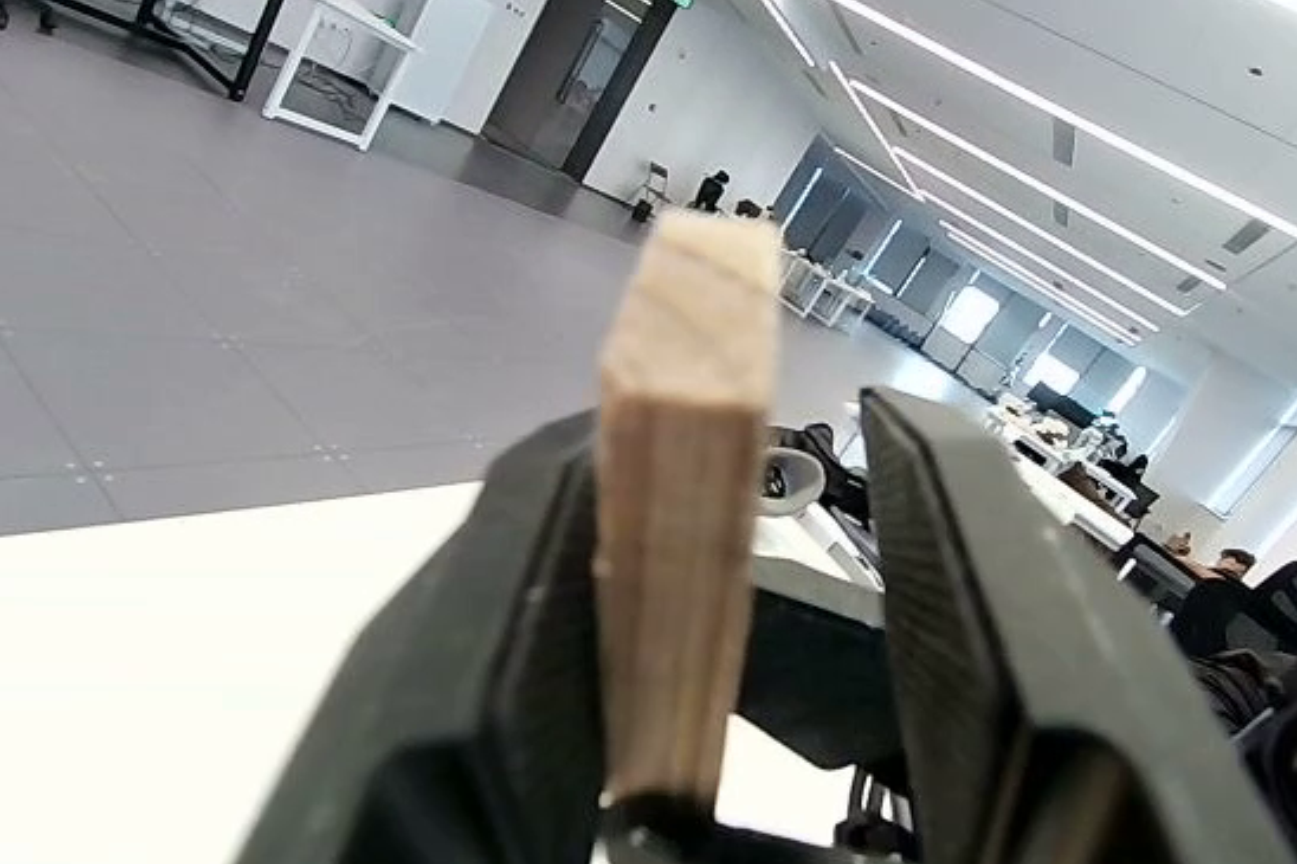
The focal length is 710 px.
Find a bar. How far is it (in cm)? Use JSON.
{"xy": [682, 495], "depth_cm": 7.2}
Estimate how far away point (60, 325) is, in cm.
152.8
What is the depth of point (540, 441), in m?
0.081
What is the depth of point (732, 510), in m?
0.074
